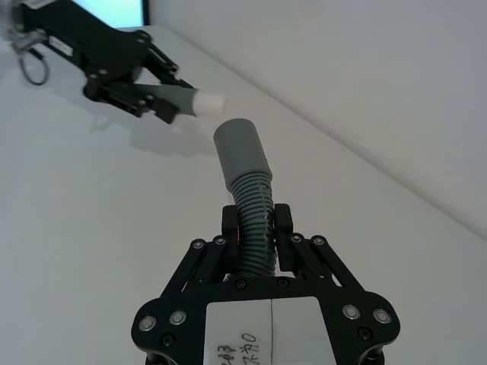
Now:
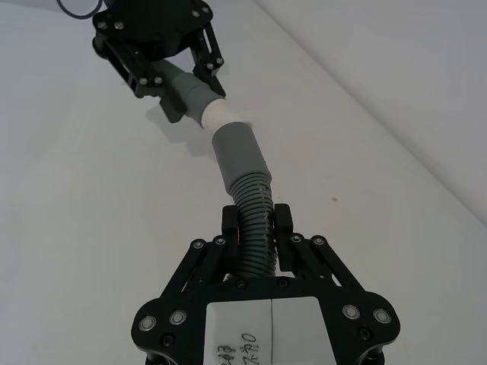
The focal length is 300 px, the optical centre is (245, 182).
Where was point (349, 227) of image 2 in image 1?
hidden
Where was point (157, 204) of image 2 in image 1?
[91, 256]
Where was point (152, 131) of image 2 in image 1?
[74, 184]
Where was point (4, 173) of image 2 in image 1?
out of view
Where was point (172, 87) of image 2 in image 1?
moved
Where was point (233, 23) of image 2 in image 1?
hidden
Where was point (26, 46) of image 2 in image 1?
out of view
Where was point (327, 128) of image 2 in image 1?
hidden
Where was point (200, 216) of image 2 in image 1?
[139, 256]
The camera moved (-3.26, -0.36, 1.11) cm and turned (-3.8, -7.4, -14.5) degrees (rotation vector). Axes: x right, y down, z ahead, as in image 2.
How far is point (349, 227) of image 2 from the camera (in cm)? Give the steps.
In image 1: hidden, so can't triangulate
Depth ≈ 30.9 cm
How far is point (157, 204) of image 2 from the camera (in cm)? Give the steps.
In image 1: (91, 256)
Lens distortion: small
Corrected for the turn = (91, 256) rotated by (3.8, 7.4, 14.5) degrees = (128, 198)
Disparity in x = 128 − 157 = -29 px
Pixels from centre = 128 − 245 = -117 px
Depth = (focal length × move right − pixels from centre × move ahead) / disparity = (300 × (-3.26) − (-117) × 1.11) / (-29) = (-978 − (-129.87)) / (-29) = -848.13 / (-29) = 29.2 cm
